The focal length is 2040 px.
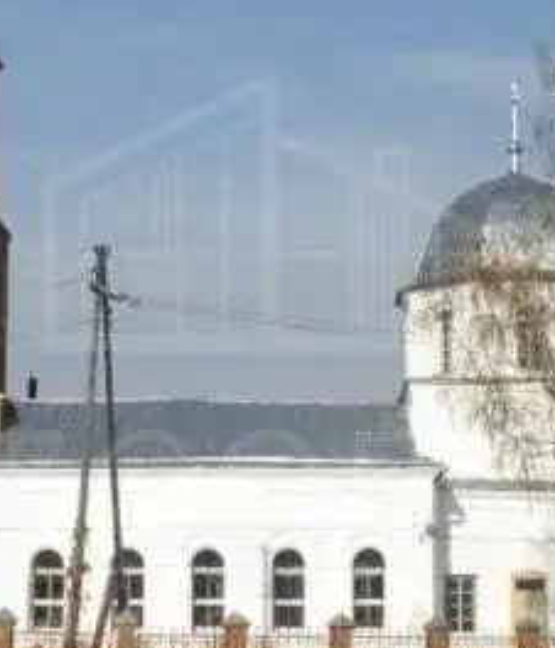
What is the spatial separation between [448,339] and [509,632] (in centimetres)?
730

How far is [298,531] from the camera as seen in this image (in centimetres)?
4276

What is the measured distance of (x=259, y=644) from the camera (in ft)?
131

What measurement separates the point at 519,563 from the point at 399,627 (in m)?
3.12

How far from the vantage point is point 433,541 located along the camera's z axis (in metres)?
42.7

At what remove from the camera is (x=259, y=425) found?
147ft

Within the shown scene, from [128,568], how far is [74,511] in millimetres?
1649

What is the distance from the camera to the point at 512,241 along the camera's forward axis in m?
35.5

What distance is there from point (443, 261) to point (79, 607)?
1150 cm

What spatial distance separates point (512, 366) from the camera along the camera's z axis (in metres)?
33.9

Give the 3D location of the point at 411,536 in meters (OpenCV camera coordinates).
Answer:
(2.80, 4.44, 42.51)

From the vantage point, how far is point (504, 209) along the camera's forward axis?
1799 inches

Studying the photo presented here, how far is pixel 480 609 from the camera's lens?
42964mm

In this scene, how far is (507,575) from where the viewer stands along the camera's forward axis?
141ft

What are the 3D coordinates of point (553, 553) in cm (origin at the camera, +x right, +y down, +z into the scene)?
(588, 489, 4329)

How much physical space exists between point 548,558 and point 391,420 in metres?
4.65

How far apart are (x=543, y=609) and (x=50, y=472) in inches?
424

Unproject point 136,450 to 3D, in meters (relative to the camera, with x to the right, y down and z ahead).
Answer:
(-3.04, 2.73, 43.81)
